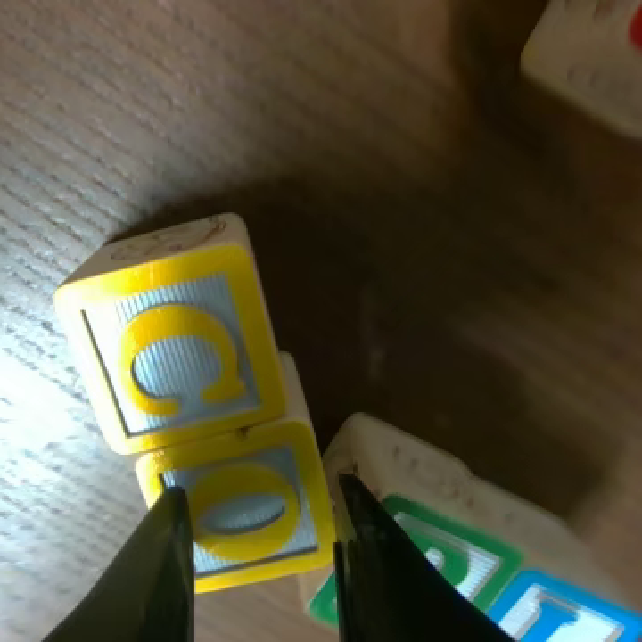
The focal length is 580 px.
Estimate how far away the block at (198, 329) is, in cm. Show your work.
True size ≈ 3.0 cm
Edges: (77, 361), (267, 311)
Apparent size = √((267 − 77)² + (361 − 311)²) = 196 px
Depth = focal length × true size ÷ apparent size = 580 × 3.0 ÷ 196 = 8.9 cm
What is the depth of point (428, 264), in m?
0.118
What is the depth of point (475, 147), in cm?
11.1
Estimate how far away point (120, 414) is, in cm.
9.1
